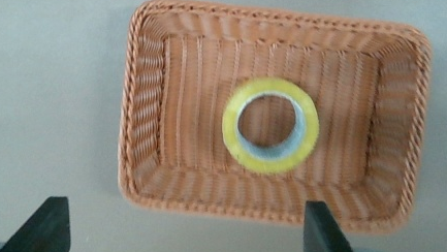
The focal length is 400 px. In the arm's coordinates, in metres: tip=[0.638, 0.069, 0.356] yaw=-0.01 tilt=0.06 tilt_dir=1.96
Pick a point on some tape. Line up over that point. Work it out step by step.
Tape: pixel (271, 126)
Where the gripper would land: (212, 111)
Error right in the picture ≈ 0.075 m
Error up in the picture ≈ -0.022 m
Picture right, in the arm's axes = (cos(yaw), sin(yaw)) = (cos(-0.01), sin(-0.01)) = (1.000, -0.010)
Picture up, in the arm's axes = (-sin(yaw), cos(yaw)) = (0.010, 1.000)
Move = error right × picture right + error up × picture up = 0.075 × (1.000, -0.010) + (-0.022) × (0.010, 1.000) = (0.075, -0.023) m
Target = tip + move = (0.638, 0.069) + (0.075, -0.023) = (0.713, 0.046) m
Length of the move = √(0.075² + (-0.023)²) = 0.078 m
Lined up to begin with (within 0.02 m)? 0.078 ≥ 0.02, so no
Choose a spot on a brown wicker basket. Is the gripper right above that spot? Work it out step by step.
Brown wicker basket: pixel (141, 120)
Where the gripper would land: (212, 111)
Error right in the picture ≈ -0.085 m
Error up in the picture ≈ -0.006 m
Picture right, in the arm's axes = (cos(yaw), sin(yaw)) = (cos(-0.01), sin(-0.01)) = (1.000, -0.010)
Picture up, in the arm's axes = (-sin(yaw), cos(yaw)) = (0.010, 1.000)
Move = error right × picture right + error up × picture up = -0.085 × (1.000, -0.010) + (-0.006) × (0.010, 1.000) = (-0.085, -0.005) m
Target = tip + move = (0.638, 0.069) + (-0.085, -0.005) = (0.553, 0.064) m
Length of the move = √((-0.085)² + (-0.005)²) = 0.085 m
Lined up (within 0.02 m)? 0.085 ≥ 0.02, so no
